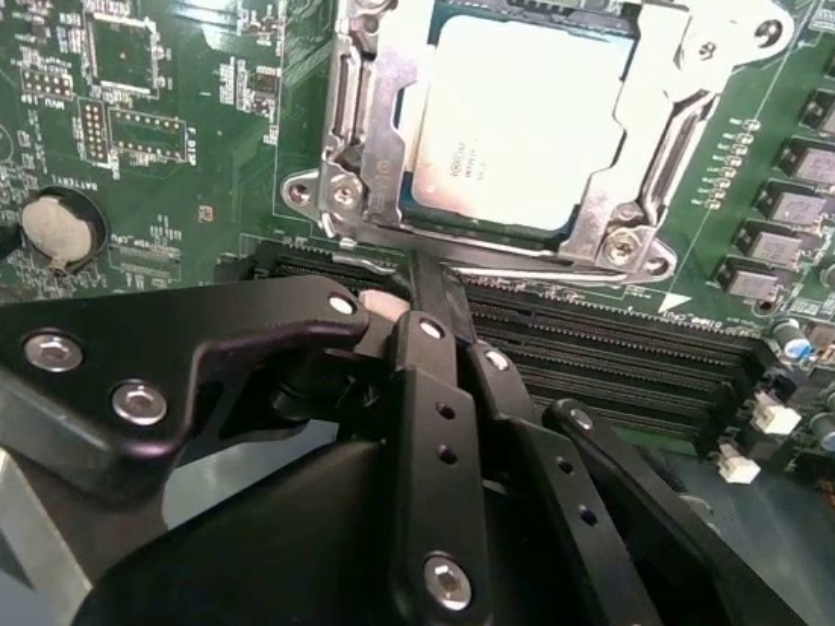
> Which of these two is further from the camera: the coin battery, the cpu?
coin battery
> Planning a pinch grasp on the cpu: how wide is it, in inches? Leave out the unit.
1.7
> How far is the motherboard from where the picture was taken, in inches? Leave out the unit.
6.0
